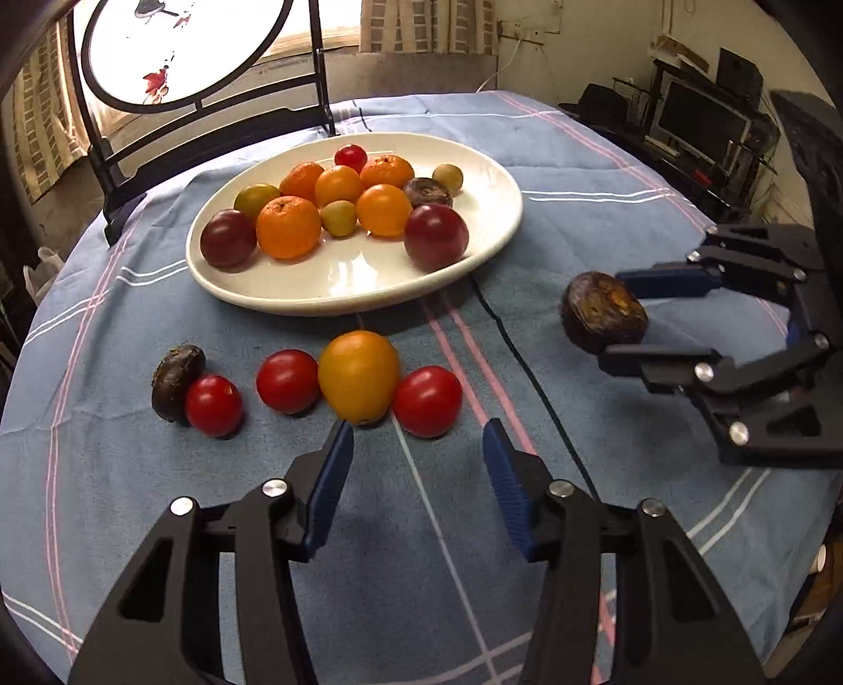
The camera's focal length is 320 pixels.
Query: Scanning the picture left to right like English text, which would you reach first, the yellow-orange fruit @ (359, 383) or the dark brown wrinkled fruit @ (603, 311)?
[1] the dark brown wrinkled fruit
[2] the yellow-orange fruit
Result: [2] the yellow-orange fruit
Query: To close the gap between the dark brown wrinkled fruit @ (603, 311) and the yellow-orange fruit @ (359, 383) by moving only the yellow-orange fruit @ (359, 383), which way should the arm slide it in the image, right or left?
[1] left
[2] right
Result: [2] right
